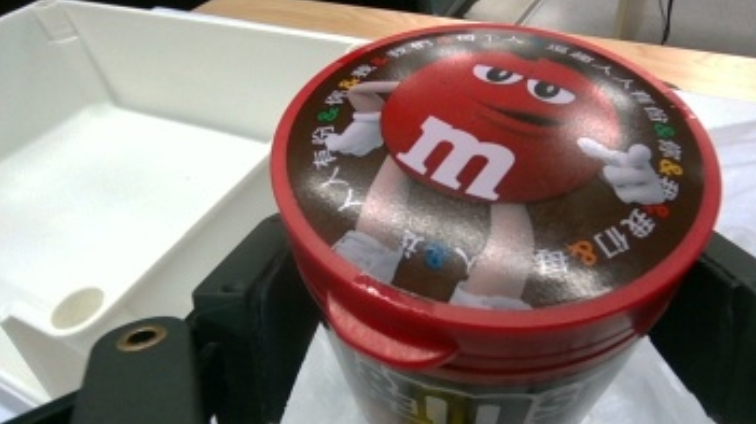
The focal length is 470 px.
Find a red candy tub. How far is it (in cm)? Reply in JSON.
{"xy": [496, 173], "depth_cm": 6.9}
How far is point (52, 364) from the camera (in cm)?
15.9
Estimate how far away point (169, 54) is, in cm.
32.6
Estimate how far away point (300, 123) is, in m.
0.08
